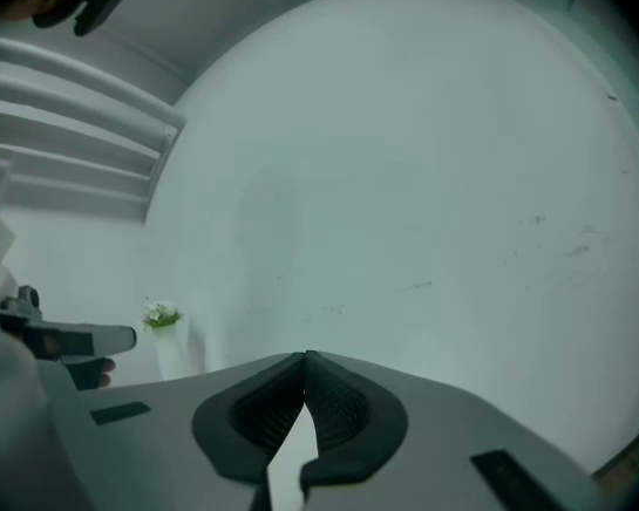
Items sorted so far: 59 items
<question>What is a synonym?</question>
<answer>A synonym is a word that means the same or nearly the same as another word.</answer>
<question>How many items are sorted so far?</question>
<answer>59 items</answer>
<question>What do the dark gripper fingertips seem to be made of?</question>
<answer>They seem to be made of black rubber or soft plastic.</answer>
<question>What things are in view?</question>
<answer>Gripper, gloved fingers, white flowers in a vase, slatted fixture, wall</answer>
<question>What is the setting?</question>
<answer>It looks like an indoor space with a plain, pale wall that has some scuff marks.</answer>
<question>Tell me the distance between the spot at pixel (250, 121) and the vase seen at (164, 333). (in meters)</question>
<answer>about 0.723m</answer>
